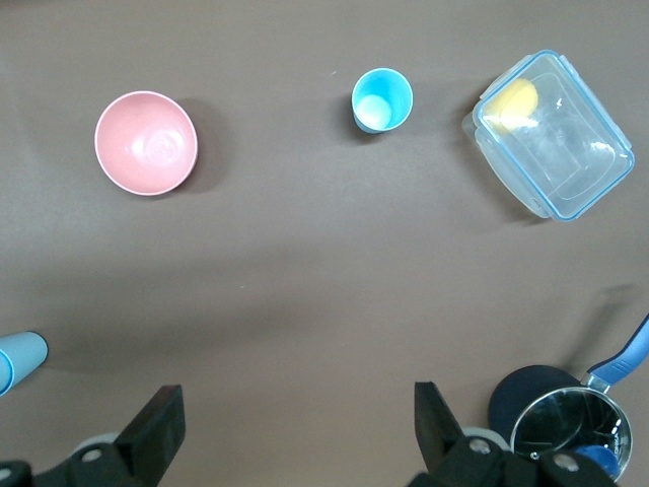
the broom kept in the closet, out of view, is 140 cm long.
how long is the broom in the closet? 140 cm
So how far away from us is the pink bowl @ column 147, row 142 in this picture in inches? Roughly 21.8 inches
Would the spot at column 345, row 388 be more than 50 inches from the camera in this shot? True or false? False
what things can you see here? a pink bowl, two blue cups, a clear container with something yellow in it, a pot and black gripper fingers
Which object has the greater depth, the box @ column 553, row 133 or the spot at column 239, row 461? The spot at column 239, row 461
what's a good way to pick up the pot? grab it by the handle
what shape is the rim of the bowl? the bowl's rim is round.
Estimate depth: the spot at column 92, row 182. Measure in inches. Roughly 22.4 inches
